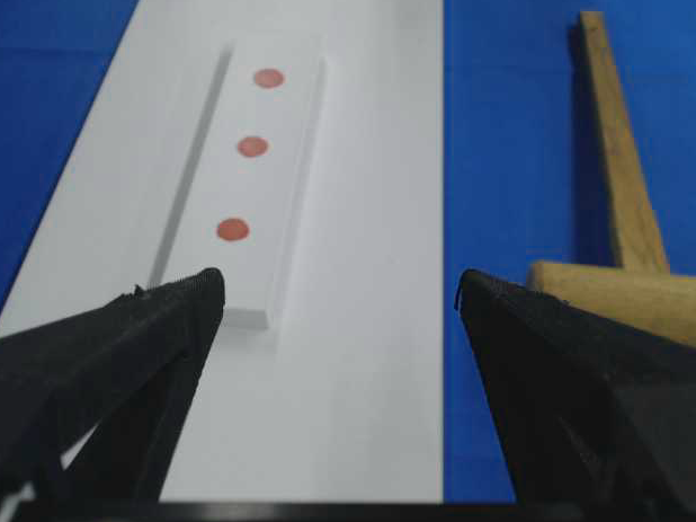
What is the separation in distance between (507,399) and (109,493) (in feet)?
0.243

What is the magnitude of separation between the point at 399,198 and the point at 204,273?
25.7 cm

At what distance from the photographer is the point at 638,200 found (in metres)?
0.379

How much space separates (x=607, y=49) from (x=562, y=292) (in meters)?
0.237

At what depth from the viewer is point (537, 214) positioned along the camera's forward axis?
0.400 metres

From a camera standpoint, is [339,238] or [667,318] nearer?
[667,318]

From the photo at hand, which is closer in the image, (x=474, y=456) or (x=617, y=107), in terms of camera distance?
(x=474, y=456)

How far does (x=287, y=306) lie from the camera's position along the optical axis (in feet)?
1.178

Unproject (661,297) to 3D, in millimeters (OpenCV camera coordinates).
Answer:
(134, 15, 308)

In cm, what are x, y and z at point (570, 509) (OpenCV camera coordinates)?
(2.8, 3.1, 9.1)

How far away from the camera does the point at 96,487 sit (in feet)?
0.404

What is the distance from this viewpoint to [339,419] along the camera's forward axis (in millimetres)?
322

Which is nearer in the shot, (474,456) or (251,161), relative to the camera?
(474,456)

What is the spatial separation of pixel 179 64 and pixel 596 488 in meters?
0.438

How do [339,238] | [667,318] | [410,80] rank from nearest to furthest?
1. [667,318]
2. [339,238]
3. [410,80]

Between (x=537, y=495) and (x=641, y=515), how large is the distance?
3.9 centimetres

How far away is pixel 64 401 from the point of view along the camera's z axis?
9.3 centimetres

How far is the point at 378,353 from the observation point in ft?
1.125

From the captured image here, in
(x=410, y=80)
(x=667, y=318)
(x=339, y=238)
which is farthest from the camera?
(x=410, y=80)

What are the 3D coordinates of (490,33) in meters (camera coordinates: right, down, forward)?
(0.099, -0.159, 0.502)

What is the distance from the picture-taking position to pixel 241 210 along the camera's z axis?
373 millimetres

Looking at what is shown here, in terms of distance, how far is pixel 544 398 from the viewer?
4.46 inches
